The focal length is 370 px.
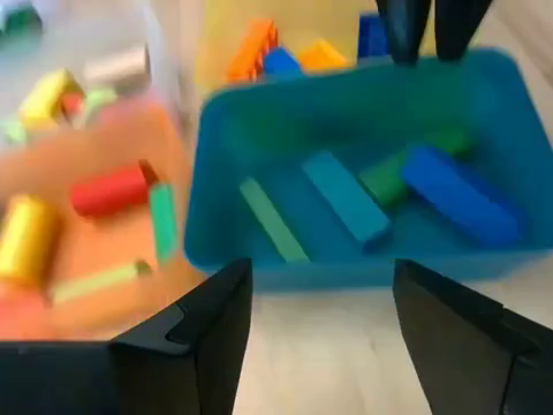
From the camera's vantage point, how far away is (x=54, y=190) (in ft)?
0.965

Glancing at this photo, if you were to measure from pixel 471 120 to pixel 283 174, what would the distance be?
133mm

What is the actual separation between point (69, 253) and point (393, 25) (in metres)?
0.270

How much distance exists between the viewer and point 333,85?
9.52 inches

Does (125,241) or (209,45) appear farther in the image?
(209,45)

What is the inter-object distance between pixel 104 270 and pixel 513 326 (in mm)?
269

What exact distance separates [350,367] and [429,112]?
6.78 inches

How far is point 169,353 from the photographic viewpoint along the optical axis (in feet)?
0.183

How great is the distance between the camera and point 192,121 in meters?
0.330

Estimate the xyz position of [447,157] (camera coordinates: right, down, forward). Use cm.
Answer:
(10.9, -3.2, 23.6)

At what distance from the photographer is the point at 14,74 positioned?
0.427 metres

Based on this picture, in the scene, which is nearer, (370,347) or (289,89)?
(370,347)

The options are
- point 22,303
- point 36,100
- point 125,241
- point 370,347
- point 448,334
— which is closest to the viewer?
point 448,334

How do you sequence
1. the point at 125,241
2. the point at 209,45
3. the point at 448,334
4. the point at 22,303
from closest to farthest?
the point at 448,334 < the point at 22,303 < the point at 125,241 < the point at 209,45

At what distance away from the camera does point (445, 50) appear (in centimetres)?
17.5

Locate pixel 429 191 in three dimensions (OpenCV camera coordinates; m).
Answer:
(0.095, -0.010, 0.231)

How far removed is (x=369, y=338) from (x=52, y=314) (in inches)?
7.57

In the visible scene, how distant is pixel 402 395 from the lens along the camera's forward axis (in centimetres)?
19.7

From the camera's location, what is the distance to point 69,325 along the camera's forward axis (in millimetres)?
233

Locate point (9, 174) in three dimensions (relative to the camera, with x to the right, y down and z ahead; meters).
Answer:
(-0.198, -0.024, 0.276)

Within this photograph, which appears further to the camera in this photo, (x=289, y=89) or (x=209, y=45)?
(x=209, y=45)

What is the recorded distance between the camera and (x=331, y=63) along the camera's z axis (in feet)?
0.993

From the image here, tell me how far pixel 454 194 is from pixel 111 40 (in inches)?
15.54
